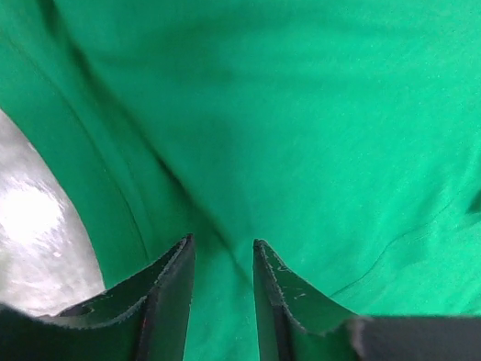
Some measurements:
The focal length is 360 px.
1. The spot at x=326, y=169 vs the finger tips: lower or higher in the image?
Higher.
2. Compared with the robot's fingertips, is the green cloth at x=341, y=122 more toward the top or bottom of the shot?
Top.
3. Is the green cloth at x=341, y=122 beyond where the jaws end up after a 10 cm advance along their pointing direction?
No.
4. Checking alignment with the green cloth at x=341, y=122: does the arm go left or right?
Right.
